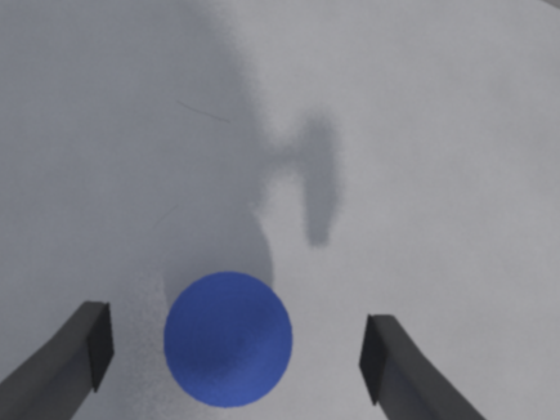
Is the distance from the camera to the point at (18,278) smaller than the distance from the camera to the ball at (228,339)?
No.

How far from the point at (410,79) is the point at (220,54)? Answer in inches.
~3.8 in.

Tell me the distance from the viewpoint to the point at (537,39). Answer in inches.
~9.4 in.

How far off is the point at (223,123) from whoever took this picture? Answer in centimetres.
~17.0 cm.

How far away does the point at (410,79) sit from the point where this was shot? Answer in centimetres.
~20.6 cm.

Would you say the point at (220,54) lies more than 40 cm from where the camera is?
No.

